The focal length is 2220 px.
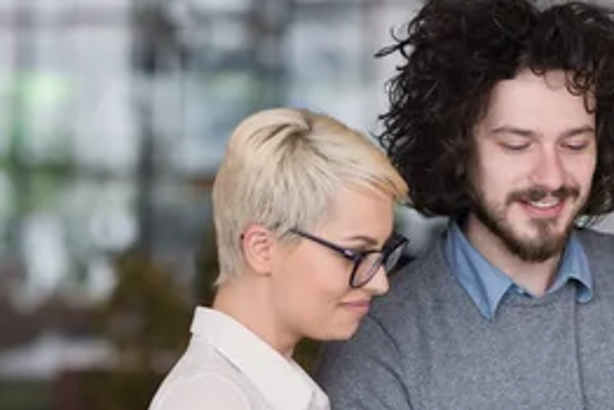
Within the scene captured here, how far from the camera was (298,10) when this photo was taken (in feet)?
43.1

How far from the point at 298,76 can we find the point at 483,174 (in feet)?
33.3

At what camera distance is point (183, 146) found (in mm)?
13349

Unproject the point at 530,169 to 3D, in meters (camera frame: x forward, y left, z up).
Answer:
(2.95, -0.30, 0.05)

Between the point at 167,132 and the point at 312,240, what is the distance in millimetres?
10857

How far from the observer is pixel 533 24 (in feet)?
9.93

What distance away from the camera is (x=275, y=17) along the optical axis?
13098mm

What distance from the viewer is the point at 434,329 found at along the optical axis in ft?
10.00

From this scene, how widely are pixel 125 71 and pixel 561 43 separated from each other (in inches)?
426

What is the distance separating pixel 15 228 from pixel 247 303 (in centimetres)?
1148

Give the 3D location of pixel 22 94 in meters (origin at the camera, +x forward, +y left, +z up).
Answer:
(14.07, 1.80, 0.70)

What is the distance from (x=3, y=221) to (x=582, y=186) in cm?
1129

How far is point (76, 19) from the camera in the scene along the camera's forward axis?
1382cm

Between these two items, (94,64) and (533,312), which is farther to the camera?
(94,64)

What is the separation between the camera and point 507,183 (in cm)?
297

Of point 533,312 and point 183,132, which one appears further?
point 183,132

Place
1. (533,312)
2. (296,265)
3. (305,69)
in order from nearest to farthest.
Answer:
1. (296,265)
2. (533,312)
3. (305,69)

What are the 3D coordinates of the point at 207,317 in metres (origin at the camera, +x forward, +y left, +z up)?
(2.62, 0.12, -0.13)

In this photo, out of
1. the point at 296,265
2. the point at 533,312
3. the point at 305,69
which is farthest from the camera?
the point at 305,69

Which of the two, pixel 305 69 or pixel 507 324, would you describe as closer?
pixel 507 324

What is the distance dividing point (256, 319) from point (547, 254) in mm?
531

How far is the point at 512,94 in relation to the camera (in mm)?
2986

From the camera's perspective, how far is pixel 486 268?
3.06m
